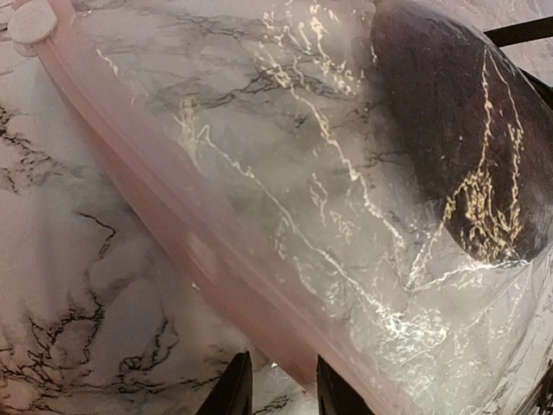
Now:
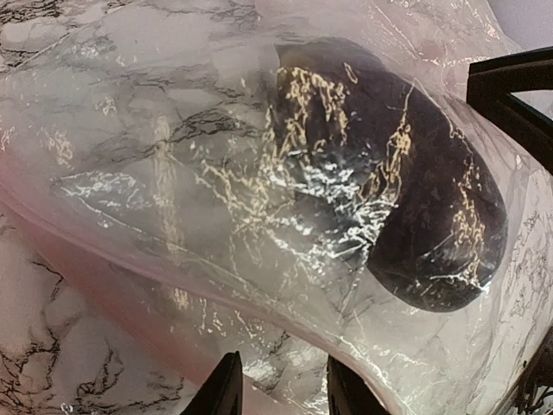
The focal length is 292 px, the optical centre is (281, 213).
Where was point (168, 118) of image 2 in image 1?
[243, 68]
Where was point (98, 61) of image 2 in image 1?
[166, 6]
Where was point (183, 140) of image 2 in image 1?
[260, 92]
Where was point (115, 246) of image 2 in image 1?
[181, 199]
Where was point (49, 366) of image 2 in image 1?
[89, 336]
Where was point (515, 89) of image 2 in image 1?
moved
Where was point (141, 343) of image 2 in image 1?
[202, 311]
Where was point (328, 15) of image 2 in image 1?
out of view
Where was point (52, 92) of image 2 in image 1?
[113, 32]
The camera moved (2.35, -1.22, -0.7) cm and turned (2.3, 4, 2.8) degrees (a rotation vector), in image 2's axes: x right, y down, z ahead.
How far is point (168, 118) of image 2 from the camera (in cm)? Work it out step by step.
In image 1: (243, 68)
Lens distortion: too large to triangulate
Estimated depth ≈ 11.6 cm
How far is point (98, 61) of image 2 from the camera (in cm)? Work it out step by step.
In image 1: (166, 6)
Lens distortion: too large to triangulate
Estimated depth ≈ 10.3 cm
